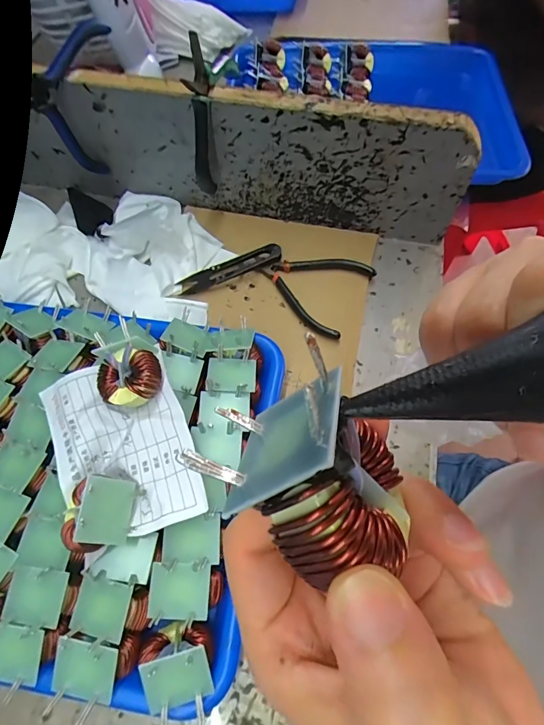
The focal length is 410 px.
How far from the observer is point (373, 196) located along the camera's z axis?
38.6 cm

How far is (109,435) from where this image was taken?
0.914 feet

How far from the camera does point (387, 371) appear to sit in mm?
361

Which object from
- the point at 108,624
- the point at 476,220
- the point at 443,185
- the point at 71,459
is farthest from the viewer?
the point at 476,220

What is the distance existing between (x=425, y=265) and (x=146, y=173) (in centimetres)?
29.5

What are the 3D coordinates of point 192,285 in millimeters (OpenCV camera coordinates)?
(-76, -73, 395)

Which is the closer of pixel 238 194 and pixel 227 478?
pixel 227 478

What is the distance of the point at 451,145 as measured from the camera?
12.70 inches

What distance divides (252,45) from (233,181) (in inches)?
9.79

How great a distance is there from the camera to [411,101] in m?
0.561

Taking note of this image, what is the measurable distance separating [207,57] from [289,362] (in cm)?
49.0

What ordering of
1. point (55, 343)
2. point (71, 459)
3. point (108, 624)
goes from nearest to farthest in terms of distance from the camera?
point (108, 624) → point (71, 459) → point (55, 343)

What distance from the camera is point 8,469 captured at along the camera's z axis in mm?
274

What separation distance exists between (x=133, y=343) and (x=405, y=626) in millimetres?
242

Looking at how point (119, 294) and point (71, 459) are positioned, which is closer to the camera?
point (71, 459)

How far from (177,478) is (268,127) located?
28.8 centimetres

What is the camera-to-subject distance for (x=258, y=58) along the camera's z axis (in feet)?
1.703

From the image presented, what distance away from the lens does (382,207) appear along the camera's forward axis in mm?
394

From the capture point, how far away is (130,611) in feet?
0.800

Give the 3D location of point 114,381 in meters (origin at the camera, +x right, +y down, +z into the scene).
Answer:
(-0.104, 0.012, 0.274)

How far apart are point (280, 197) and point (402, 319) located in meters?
0.170

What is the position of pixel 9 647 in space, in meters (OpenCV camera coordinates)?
(-0.147, 0.160, 0.232)

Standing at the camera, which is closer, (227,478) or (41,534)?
(227,478)
